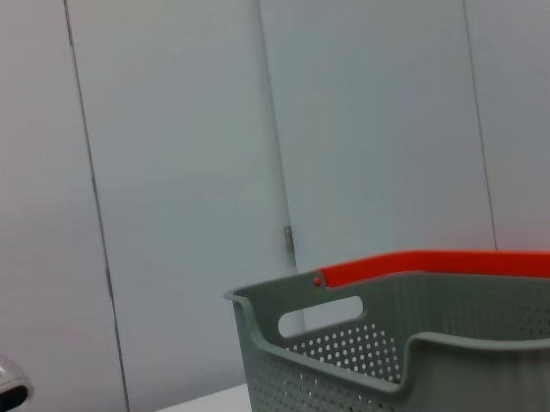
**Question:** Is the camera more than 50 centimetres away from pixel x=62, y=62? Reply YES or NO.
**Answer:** YES

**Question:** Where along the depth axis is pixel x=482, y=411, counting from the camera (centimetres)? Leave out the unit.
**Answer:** 32.2

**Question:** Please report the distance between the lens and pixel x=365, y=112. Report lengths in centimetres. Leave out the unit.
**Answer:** 79.0

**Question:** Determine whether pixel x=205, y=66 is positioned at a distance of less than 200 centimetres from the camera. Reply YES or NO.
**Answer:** YES

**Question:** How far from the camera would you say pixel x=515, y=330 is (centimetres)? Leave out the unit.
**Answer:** 58.7

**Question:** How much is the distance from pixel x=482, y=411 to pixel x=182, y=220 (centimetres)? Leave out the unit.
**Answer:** 65.0

